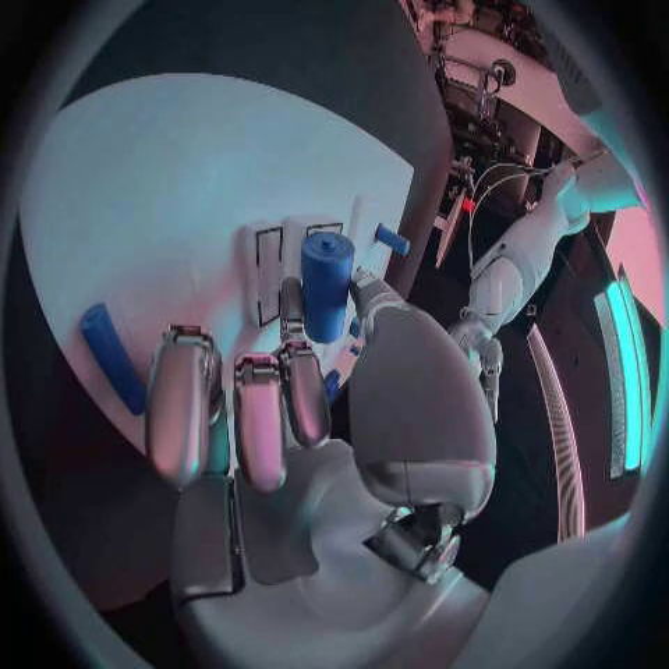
Prompt: If I'm looking through this camera, how far away is the spot at (240, 205), in metres?
Response: Approximately 0.087 m.

Prompt: Tell me if the spot at (389, 268) is farther away than the spot at (201, 262).
Response: Yes

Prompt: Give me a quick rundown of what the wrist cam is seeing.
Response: A grey robot hand is over a pale tabletop, with a blue cylinder at its fingertips. More blue pieces and some white blocks with dark rectangular outlines are on the table. Off to the right there's a white robot arm, with cluttered equipment behind it.

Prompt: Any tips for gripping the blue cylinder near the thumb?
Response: Grip its sides gently and keep it upright.

Prompt: How much more distant from the viewpoint is the spot at (484, 265) than the point at (268, 269), in metres?
Response: Approximately 0.171 m.

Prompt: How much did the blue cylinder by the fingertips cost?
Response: Can't tell from the photo.

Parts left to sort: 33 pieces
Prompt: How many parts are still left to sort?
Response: There are 33 pieces left to sort.

Prompt: Farther one, the spot at (243, 170) or the spot at (350, 184)?
Response: The spot at (350, 184) sits farther back.

